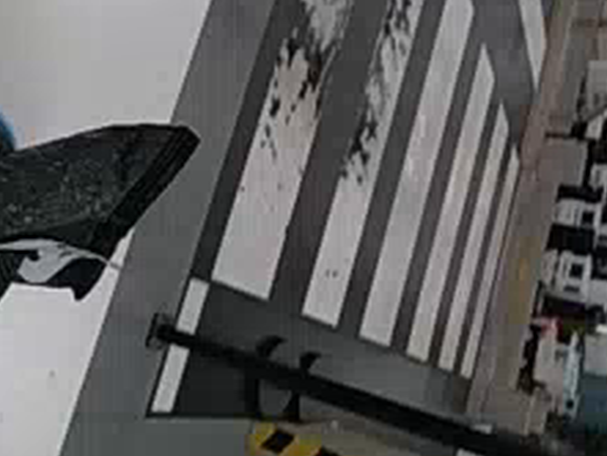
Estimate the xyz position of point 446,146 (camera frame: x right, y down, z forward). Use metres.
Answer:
(0.885, -0.518, 3.960)

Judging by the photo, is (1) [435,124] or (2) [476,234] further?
(2) [476,234]

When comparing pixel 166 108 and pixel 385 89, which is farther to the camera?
pixel 385 89

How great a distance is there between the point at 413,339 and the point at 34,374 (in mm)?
3849

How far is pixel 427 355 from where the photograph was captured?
4455 mm

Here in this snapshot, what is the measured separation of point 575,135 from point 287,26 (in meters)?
5.731

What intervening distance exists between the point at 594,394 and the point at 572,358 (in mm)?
3581

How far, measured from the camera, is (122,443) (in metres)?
1.626

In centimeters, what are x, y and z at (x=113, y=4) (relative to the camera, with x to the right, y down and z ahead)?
(-13.4, -15.9, 40.4)

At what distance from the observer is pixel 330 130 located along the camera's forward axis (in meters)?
2.480

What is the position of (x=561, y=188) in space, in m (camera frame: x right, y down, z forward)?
(3.400, -0.543, 8.591)

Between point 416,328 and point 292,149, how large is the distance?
2.234 metres

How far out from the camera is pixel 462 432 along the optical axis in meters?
1.339

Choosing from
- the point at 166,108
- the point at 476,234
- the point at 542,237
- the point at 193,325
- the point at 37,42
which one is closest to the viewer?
the point at 37,42

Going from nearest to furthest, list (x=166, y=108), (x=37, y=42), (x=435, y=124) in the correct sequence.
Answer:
(x=37, y=42) < (x=166, y=108) < (x=435, y=124)

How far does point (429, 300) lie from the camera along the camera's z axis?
14.088 ft

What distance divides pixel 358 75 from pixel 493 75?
8.148 ft

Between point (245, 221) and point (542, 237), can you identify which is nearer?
point (245, 221)

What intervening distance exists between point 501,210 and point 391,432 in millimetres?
2816

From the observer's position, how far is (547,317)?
29.171ft

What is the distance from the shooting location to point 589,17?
23.169 ft

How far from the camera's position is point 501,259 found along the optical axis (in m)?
6.432

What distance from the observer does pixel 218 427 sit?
207.5 cm
